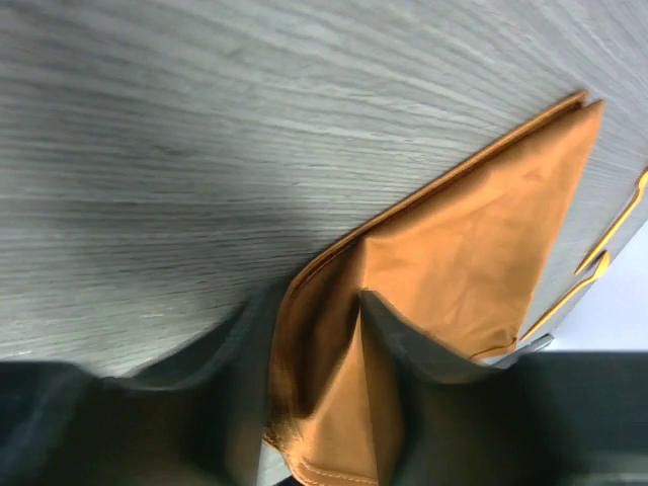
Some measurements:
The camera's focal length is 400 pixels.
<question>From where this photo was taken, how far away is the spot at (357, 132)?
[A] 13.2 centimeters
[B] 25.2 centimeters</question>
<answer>[A] 13.2 centimeters</answer>
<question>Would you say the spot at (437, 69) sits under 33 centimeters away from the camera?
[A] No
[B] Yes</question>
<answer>[B] Yes</answer>
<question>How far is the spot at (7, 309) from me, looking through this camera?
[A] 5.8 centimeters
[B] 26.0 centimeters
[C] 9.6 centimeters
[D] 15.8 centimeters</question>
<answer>[C] 9.6 centimeters</answer>
